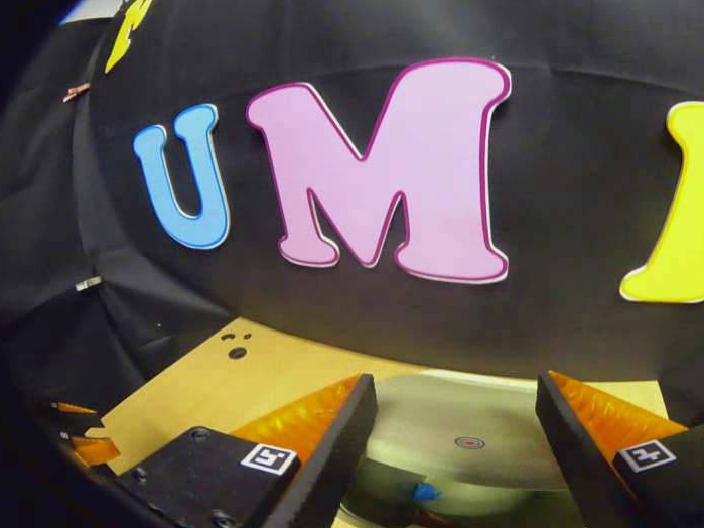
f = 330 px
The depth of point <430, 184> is 35.2 centimetres.
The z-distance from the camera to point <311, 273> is 55.7 centimetres.
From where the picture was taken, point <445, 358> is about 57.7 centimetres away.
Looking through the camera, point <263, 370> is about 74.8 centimetres away.
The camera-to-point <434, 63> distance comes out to 27.1 centimetres.
